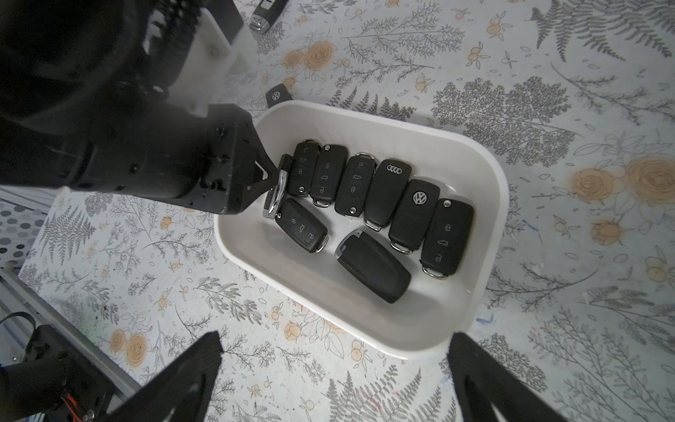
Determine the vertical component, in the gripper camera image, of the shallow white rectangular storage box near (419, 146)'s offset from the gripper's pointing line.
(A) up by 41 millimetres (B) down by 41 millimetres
A

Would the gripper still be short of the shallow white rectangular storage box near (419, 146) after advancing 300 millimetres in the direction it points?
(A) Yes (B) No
B

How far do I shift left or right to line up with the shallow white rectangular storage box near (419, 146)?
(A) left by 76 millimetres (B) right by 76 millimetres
B

